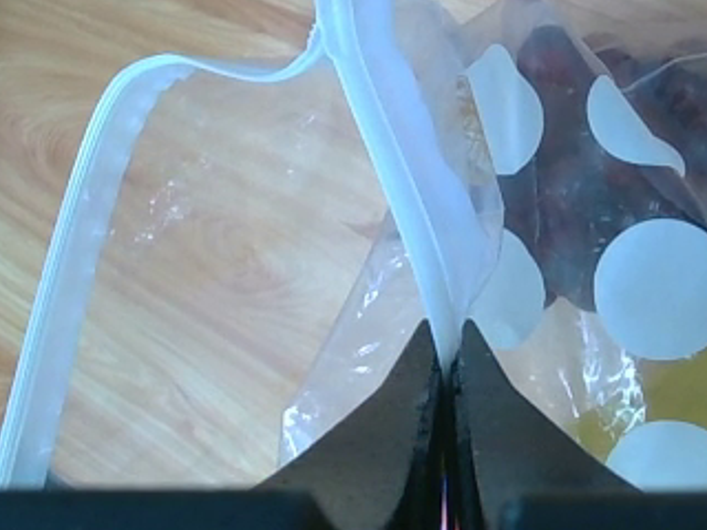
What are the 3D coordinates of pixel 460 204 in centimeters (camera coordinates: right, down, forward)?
(2.0, -1.1, 15.5)

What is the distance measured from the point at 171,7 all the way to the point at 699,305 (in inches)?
11.30

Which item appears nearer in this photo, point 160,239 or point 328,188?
point 328,188

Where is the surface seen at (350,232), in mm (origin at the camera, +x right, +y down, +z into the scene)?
(0, -13, 348)

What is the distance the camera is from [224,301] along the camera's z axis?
392 millimetres

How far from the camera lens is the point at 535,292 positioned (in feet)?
0.601

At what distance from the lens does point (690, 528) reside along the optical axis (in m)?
0.032

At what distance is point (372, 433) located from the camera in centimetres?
9.4

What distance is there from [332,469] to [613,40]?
0.756ft

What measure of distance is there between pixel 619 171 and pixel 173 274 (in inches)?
10.44

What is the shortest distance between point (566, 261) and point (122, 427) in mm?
315

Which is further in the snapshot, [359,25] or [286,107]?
[286,107]

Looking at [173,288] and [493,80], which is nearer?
[493,80]

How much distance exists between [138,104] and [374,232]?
0.138m

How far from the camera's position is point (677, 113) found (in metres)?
0.200

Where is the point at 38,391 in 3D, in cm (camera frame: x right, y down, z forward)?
(-16.3, 6.6, 47.2)

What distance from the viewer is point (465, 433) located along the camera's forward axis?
0.094 meters

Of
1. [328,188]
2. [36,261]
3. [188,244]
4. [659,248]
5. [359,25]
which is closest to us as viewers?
[359,25]

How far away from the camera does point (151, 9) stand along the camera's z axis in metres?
0.391

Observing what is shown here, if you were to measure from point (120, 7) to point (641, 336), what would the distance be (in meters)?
0.311

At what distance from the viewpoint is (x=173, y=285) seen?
408 millimetres

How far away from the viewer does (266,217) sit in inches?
14.63

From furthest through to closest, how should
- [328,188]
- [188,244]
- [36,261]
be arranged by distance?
[36,261], [188,244], [328,188]
